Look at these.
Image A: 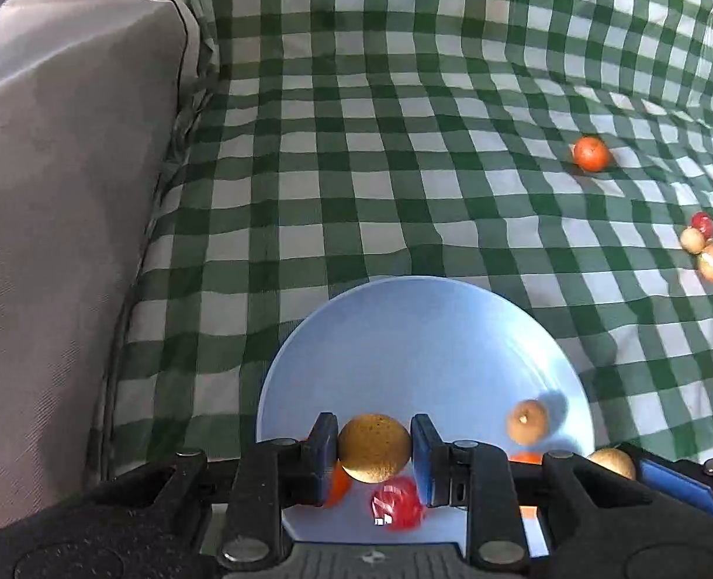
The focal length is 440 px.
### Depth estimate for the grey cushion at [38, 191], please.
6.9 inches

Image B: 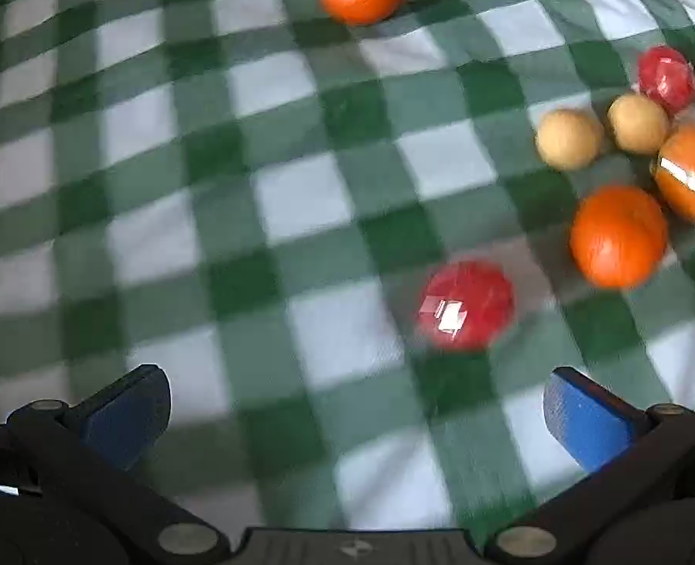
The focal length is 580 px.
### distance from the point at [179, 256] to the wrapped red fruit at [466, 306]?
4.1 inches

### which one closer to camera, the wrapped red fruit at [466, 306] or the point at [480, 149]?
The wrapped red fruit at [466, 306]

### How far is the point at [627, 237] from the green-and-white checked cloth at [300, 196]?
4.7 inches

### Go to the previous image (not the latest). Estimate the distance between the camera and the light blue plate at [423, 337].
10.5 inches

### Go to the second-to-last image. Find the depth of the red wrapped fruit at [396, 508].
7.7 inches

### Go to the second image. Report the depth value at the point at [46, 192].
8.5 inches

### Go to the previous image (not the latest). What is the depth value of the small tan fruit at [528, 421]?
9.0 inches

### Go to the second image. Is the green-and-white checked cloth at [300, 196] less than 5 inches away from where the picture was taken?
Nope

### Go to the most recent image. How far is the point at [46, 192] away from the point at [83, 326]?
2.5 inches

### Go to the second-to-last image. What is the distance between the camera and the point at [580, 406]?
9.1 inches

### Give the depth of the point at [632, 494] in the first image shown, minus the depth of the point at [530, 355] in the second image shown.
-4.7 inches

